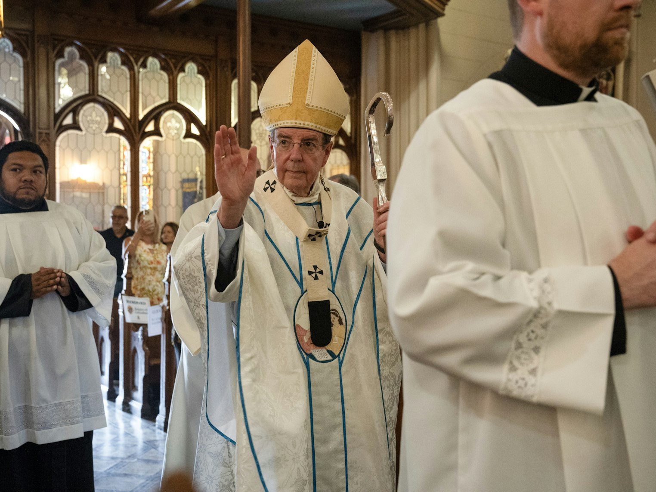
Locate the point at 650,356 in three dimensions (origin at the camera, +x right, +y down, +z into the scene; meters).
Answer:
(0.63, 0.22, 1.29)

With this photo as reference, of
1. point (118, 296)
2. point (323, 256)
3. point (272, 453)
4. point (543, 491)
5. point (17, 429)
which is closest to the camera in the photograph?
point (543, 491)

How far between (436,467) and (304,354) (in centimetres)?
104

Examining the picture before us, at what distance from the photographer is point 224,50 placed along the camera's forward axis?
24.4ft

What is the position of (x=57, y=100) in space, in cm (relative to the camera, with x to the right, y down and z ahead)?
(-281, -150, 684)

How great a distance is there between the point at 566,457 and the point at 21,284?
316cm

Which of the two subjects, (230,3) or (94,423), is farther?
(230,3)

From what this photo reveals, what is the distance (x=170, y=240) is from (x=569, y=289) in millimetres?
6318

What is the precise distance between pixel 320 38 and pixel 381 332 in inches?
247

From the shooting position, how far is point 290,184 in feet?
8.28

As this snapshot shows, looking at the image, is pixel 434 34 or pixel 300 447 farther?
pixel 434 34

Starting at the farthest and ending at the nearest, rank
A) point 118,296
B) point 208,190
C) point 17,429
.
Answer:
point 208,190
point 118,296
point 17,429

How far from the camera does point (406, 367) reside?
1.47 metres

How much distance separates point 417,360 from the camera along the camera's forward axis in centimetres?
126

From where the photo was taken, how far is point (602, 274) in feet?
3.97

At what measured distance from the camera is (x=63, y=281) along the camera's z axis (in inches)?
147

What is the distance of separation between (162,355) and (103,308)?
5.37ft

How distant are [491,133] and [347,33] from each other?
7.28m

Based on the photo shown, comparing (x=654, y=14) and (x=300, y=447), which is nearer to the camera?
(x=300, y=447)

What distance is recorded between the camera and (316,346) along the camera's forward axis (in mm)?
2381

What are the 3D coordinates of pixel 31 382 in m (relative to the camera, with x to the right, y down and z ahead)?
(-1.65, 0.76, 3.67)

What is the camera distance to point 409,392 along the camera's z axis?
1.45 m

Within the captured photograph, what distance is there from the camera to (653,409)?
1.27 meters
